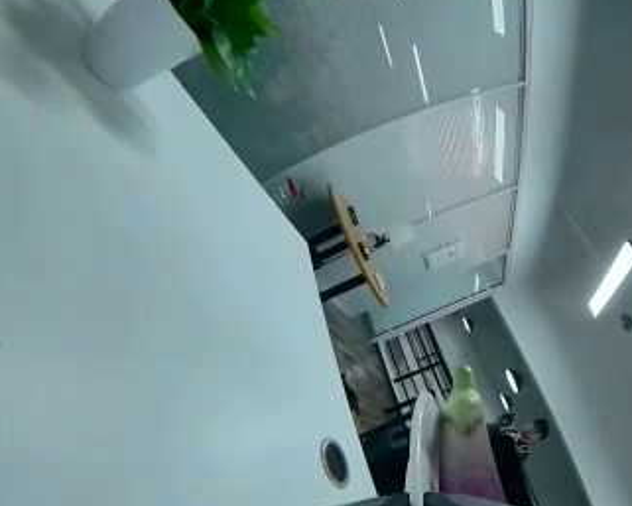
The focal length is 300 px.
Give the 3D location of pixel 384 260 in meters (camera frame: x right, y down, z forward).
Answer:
(0.726, 0.068, 3.212)

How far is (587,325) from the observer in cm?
278.3

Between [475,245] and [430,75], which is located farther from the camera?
[475,245]

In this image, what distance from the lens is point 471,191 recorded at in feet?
8.906

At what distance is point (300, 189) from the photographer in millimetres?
2444

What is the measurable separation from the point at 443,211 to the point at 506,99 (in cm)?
117.2

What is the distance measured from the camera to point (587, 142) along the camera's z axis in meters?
2.315

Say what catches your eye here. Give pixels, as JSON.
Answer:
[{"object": "eggplant", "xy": [467, 451]}, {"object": "plate", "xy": [422, 481]}]

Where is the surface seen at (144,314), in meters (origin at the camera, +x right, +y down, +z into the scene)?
(-0.126, 0.037, 0.216)

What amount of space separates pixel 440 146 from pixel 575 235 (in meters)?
2.172

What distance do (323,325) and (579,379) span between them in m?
4.000

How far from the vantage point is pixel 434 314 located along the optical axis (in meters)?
4.071

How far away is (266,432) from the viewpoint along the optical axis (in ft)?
0.821

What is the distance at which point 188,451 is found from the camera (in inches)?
6.78

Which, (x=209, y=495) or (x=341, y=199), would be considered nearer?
(x=209, y=495)

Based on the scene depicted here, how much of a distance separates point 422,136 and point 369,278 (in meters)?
1.239

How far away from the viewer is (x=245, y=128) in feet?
6.827

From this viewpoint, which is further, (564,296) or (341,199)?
(564,296)
